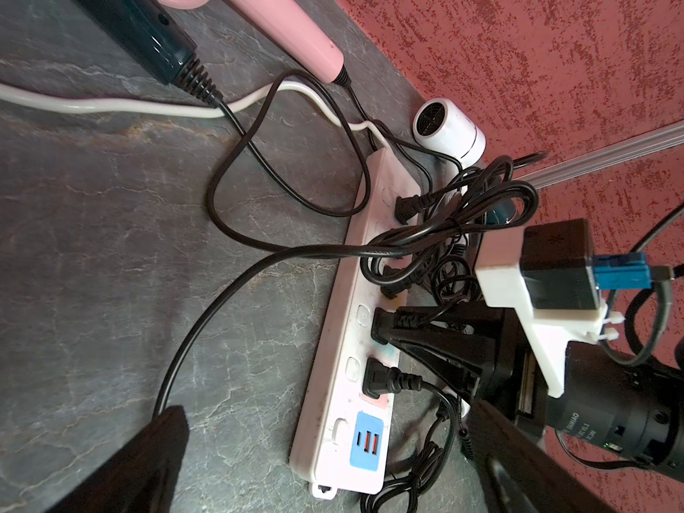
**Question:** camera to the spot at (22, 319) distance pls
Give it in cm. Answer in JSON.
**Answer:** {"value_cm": 12.4}

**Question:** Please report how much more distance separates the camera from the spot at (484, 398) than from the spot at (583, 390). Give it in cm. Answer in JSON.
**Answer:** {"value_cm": 3.1}

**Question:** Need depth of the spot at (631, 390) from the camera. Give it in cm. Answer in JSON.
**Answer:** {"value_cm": 17.4}

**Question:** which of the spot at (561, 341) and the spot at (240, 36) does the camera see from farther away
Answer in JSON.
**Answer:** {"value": "spot at (240, 36)"}

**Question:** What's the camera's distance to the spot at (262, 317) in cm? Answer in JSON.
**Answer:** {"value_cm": 21.2}

